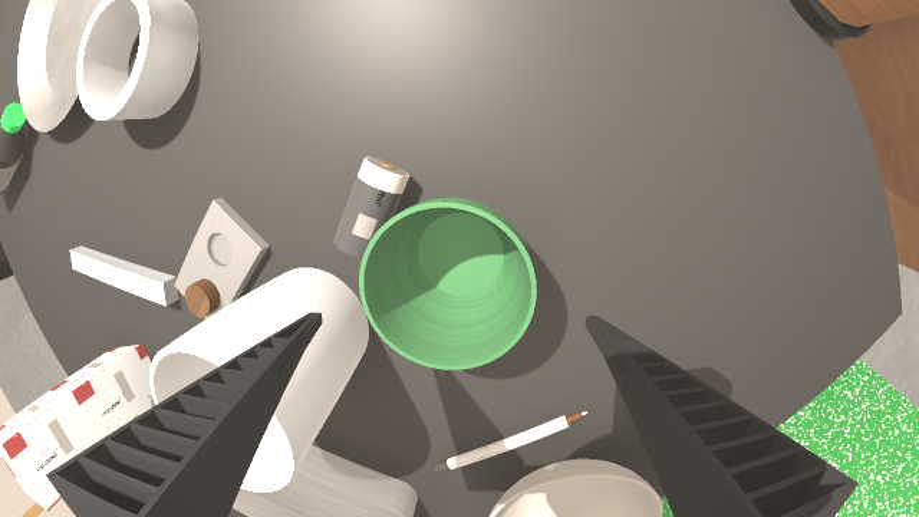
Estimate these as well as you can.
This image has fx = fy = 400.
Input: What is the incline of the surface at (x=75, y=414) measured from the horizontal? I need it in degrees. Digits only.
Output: 90
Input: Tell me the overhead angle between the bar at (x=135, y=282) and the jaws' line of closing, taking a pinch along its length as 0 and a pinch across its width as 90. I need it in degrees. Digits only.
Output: 8
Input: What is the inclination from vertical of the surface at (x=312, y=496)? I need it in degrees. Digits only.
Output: 90
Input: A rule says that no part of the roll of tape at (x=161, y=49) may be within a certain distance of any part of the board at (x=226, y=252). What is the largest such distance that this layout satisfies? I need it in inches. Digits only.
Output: 3.3
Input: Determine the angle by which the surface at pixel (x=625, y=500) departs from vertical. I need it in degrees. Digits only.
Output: 45
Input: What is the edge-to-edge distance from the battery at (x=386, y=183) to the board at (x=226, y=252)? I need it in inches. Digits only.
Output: 2.2
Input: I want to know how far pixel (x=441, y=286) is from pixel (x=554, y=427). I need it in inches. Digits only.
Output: 4.8
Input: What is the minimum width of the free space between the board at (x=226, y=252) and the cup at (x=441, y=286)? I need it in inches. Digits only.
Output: 3.6
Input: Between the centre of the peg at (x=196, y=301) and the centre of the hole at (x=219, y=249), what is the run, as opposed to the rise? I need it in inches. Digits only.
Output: 1.6
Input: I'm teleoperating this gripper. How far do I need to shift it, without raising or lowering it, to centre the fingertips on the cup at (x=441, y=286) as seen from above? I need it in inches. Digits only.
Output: 0.3
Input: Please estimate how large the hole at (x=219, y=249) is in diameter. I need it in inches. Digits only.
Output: 0.9
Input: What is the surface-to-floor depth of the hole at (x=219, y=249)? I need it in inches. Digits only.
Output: 0.2
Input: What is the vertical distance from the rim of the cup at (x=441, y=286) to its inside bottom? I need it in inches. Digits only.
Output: 2.3
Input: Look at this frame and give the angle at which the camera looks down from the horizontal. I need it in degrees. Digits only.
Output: 72
